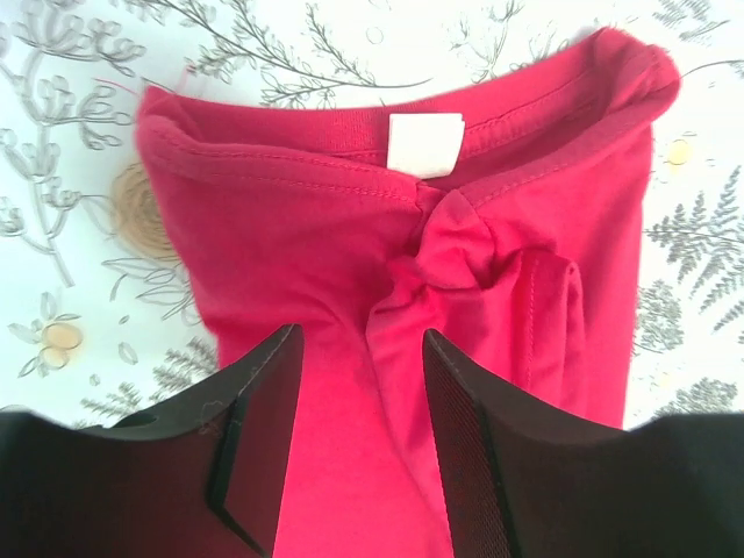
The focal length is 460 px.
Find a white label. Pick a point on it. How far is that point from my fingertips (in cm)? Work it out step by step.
Where the fingertips would meet: at (358, 338), depth ~ 14.9 cm
White label: at (424, 142), depth ~ 16.8 cm
Ahead = object depth - fingertip depth = 16.8 - 14.9 = 1.9 cm
Right of the fingertips ~ 2.4 cm
Down from the fingertips ~ -7.0 cm
Distance = sqrt(ahead**2 + right**2 + down**2) = sqrt(1.9**2 + 2.4**2 + (-7.0)**2) = 7.6 cm
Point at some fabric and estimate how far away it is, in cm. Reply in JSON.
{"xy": [507, 255], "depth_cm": 18.1}
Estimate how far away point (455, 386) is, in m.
0.094
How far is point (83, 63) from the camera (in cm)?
14.7
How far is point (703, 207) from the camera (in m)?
0.215
